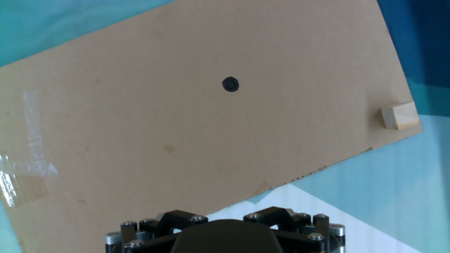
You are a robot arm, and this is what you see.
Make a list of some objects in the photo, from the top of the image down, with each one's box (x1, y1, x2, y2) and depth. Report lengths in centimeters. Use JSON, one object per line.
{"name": "brown cardboard sheet", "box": [0, 0, 421, 253], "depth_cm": 44.2}
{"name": "wooden block", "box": [382, 102, 420, 129], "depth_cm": 41.7}

